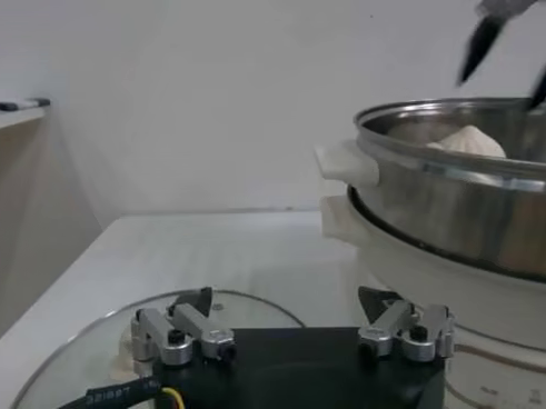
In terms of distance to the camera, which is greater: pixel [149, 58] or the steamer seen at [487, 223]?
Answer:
pixel [149, 58]
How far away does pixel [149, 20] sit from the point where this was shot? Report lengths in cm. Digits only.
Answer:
57.4
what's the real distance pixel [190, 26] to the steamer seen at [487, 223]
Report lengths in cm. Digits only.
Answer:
52.7
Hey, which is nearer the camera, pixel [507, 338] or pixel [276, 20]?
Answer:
pixel [507, 338]
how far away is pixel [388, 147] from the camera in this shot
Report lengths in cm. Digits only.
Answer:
27.2
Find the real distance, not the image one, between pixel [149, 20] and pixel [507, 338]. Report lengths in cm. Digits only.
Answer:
61.6
